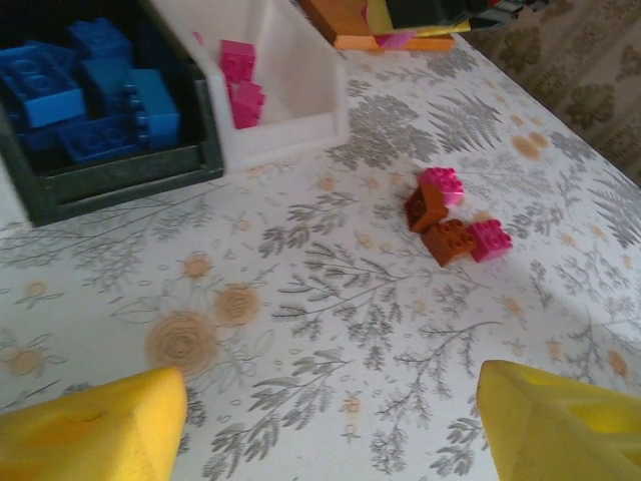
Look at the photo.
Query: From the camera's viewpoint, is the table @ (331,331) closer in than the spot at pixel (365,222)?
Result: yes
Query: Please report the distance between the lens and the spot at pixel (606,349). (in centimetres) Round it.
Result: Somewhere near 34 centimetres.
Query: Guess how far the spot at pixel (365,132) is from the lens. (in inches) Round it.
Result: The camera is 16 inches from the spot at pixel (365,132).
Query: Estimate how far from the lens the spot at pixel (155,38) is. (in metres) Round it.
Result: Depth: 0.27 metres.
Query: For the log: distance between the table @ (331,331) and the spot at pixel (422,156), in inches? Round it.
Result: roughly 9 inches
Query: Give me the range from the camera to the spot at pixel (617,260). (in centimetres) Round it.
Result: Maybe 42 centimetres.
